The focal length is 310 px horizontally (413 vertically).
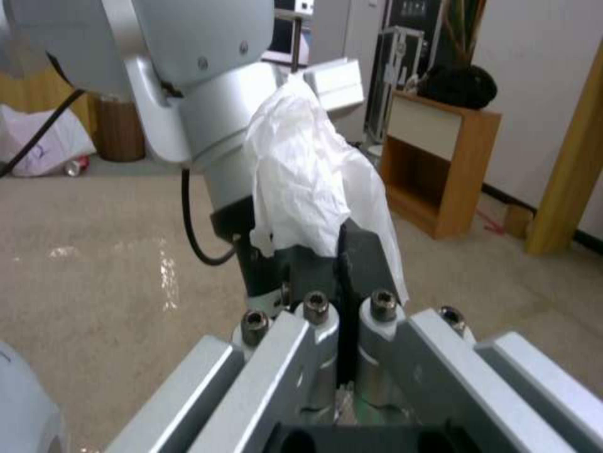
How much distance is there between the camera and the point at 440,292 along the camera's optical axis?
3.613 ft

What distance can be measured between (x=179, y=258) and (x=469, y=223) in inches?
52.49

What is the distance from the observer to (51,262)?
36.40 inches

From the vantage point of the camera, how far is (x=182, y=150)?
0.712 ft

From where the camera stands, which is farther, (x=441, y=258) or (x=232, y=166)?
(x=441, y=258)

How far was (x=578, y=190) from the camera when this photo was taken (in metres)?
1.42

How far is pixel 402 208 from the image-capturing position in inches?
62.09

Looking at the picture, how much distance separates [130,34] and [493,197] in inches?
91.71

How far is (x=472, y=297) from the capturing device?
1.10 m

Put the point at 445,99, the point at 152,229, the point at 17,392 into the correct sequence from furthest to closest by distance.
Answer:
the point at 445,99 > the point at 152,229 > the point at 17,392

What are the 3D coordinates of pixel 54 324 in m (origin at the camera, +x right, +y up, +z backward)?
(-0.606, -0.180, -0.747)

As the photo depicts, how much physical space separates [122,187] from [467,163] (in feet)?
5.11

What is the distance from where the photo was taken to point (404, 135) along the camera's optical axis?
1.54 metres

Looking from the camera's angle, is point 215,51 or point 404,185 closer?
point 215,51

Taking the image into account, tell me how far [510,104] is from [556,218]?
772mm

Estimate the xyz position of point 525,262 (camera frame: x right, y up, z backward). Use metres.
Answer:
(1.020, -0.122, -1.390)

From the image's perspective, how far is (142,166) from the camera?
1597mm
